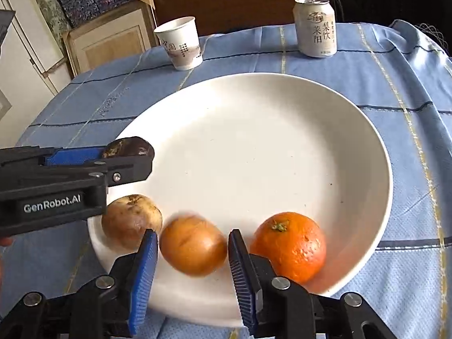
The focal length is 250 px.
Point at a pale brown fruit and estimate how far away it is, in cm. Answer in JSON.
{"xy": [131, 214], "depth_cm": 16.8}
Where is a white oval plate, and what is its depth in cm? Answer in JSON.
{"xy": [248, 149], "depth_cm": 23.4}
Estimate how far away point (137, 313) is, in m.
0.068
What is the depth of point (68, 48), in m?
1.273
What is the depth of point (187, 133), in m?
0.272
